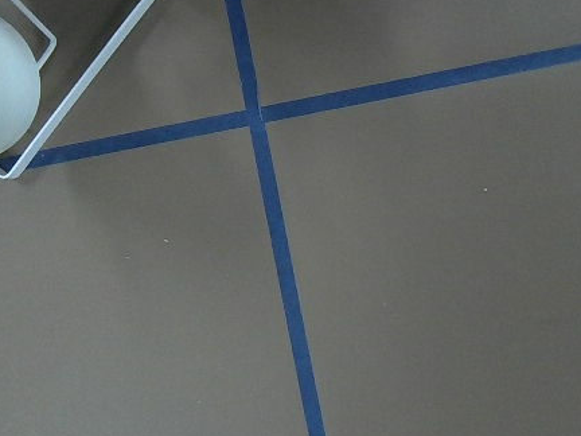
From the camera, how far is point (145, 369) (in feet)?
1.242

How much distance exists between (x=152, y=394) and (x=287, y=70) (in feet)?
0.693

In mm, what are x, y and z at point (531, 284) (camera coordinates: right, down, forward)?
(142, 39, 380)

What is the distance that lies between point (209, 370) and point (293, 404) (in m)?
0.055

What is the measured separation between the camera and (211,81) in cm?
36.9

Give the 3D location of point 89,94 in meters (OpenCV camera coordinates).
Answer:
(-0.121, -0.074, 0.368)

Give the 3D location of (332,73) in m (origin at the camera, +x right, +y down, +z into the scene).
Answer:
(0.025, -0.086, 0.370)

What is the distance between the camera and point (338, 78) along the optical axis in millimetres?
371

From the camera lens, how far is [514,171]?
1.233 feet

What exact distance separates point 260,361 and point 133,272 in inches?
3.66

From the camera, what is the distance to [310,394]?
1.252 feet

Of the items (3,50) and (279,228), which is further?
(279,228)

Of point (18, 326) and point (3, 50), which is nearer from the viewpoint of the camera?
point (3, 50)

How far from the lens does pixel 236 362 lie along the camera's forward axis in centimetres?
37.9

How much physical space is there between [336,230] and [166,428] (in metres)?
0.158

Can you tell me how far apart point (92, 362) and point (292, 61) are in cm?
21.8

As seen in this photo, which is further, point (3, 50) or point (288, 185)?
point (288, 185)

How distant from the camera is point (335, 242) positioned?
0.376 m

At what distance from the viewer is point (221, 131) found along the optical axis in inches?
14.61

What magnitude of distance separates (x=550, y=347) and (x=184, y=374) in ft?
0.713

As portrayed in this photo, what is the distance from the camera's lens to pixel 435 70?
0.372 meters
